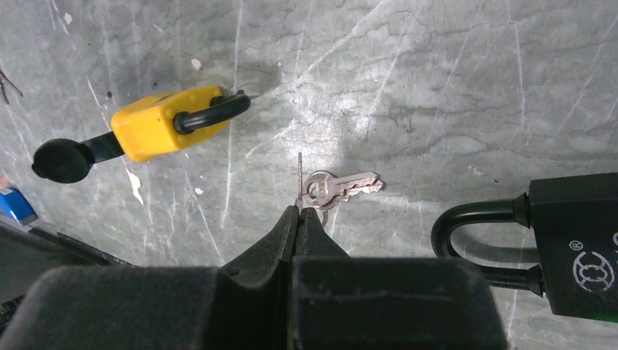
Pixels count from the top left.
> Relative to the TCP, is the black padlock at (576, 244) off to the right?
yes
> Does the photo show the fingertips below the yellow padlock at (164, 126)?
yes
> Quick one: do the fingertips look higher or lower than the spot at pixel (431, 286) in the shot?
higher
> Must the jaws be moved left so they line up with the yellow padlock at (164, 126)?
yes
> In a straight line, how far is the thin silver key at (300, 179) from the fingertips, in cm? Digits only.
3.3
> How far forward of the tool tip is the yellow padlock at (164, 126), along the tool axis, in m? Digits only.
0.026
